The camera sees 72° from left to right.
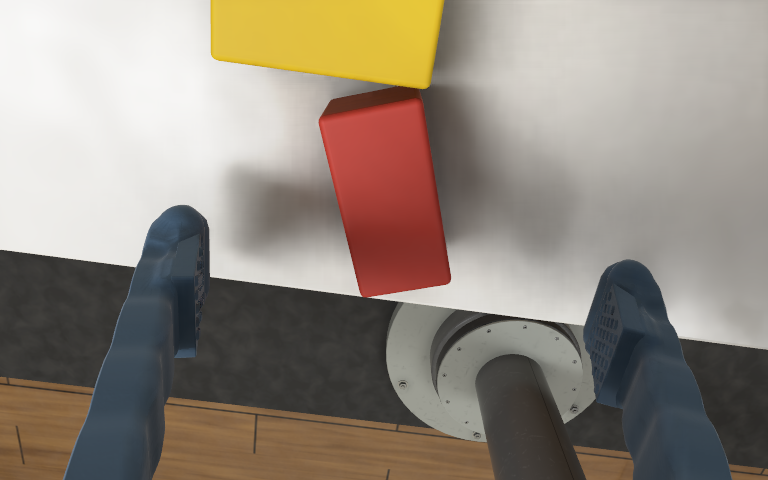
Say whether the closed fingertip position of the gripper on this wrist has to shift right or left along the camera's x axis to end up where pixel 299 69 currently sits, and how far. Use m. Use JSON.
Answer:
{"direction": "left", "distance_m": 0.029}

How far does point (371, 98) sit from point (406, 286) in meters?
0.059

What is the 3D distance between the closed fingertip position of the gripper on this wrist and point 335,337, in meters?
1.125

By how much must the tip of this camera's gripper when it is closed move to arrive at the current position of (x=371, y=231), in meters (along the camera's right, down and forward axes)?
(-0.010, -0.014, -0.014)

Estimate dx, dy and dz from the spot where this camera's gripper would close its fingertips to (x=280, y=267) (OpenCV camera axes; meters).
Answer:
(-0.046, -0.001, 0.026)

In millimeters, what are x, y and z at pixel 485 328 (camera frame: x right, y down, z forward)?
(210, 183, 1101)

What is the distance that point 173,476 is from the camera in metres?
1.485

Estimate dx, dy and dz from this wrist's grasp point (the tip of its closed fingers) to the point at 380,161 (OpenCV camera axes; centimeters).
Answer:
(-0.7, -3.4, -2.3)

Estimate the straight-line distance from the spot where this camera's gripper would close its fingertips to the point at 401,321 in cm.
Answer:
104.6

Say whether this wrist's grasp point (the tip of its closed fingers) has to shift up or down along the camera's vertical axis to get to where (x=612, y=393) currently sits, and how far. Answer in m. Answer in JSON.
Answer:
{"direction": "down", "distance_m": 0.030}

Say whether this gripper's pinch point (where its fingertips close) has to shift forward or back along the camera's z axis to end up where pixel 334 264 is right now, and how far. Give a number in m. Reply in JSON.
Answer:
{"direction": "forward", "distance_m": 0.025}

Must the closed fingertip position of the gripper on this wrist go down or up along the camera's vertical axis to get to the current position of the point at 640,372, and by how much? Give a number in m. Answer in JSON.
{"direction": "down", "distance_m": 0.021}

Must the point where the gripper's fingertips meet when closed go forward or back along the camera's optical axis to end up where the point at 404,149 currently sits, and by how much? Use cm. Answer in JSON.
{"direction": "back", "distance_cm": 2.5}

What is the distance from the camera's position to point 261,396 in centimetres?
135.1

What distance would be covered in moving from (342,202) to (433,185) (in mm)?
27

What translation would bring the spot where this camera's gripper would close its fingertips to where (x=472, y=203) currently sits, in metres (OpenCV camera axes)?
(0.025, -0.025, 0.014)

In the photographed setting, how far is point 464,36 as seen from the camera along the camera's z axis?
0.167 metres

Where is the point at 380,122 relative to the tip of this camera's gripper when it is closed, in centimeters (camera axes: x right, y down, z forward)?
(-0.7, -4.4, -2.8)

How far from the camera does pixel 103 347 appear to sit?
129.5cm
